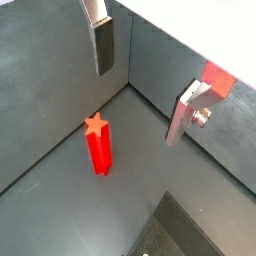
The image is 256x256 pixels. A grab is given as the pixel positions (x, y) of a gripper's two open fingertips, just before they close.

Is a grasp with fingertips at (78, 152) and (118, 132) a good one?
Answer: Yes

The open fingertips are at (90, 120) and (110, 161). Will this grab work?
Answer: Yes

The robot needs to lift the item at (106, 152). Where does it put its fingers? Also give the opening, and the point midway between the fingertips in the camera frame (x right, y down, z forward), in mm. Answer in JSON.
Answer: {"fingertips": [[81, 145], [115, 135]], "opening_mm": 56, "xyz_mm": [-42, 14, 253]}

